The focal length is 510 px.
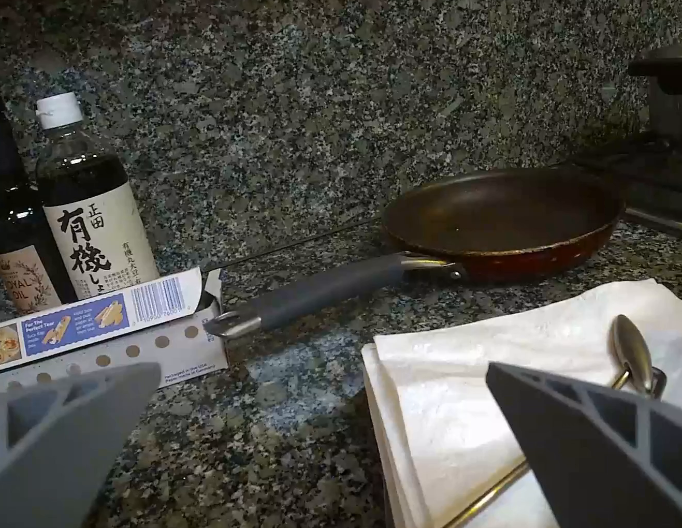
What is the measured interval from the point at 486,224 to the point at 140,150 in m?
0.33

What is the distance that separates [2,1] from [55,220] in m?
0.21

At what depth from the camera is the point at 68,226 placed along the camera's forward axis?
0.35 m

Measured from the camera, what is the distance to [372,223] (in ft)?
1.88

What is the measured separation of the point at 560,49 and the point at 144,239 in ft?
1.75

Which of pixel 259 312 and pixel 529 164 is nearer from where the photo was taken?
pixel 259 312

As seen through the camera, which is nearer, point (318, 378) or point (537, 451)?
point (537, 451)

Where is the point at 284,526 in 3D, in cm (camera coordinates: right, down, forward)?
(-2.5, 12.2, 23.1)

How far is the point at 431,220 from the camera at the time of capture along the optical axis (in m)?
0.48

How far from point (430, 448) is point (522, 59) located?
0.53 meters

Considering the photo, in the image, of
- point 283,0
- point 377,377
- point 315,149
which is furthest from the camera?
point 315,149

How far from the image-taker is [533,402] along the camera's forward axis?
0.09m

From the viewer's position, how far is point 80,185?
1.153 ft

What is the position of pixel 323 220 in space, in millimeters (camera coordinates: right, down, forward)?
(-17, -47, 552)

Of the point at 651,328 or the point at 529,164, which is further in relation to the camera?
the point at 529,164

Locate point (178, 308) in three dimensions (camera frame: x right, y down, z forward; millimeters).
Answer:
(-105, 30, 324)

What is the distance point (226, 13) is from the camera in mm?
447

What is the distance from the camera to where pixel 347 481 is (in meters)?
0.25

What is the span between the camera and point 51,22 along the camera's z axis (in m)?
0.40

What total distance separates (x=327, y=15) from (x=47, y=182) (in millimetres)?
309

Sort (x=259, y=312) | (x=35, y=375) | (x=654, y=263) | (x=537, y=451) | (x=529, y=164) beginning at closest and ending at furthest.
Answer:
1. (x=537, y=451)
2. (x=259, y=312)
3. (x=35, y=375)
4. (x=654, y=263)
5. (x=529, y=164)

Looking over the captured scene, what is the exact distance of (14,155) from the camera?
374mm
